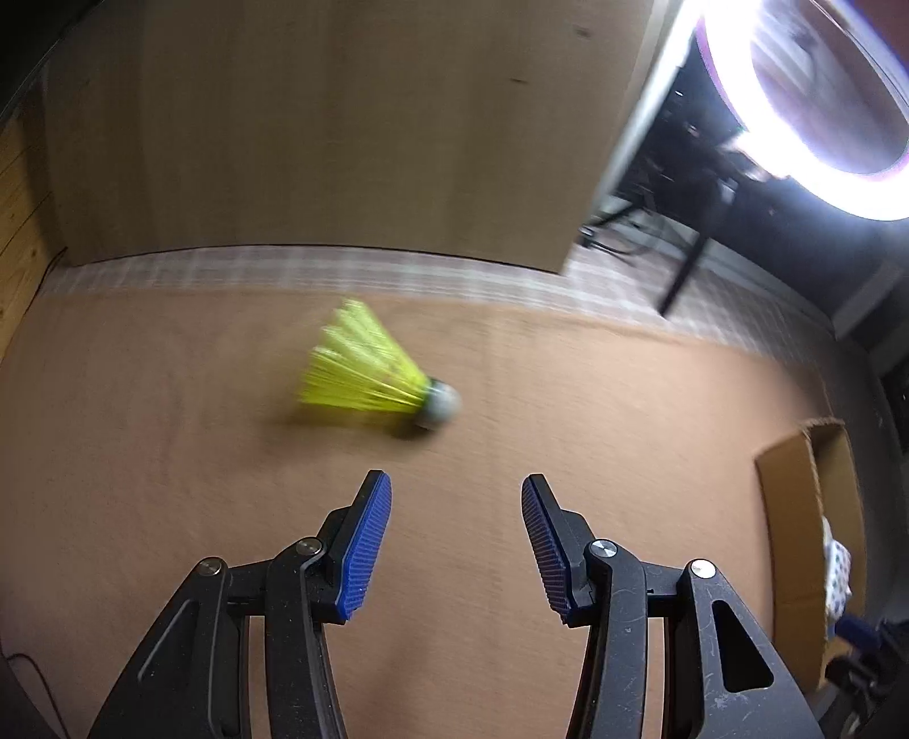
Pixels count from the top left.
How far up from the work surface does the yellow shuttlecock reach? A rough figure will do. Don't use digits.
Fifty-four millimetres
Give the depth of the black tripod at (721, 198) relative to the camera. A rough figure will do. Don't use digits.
Two hundred thirty millimetres
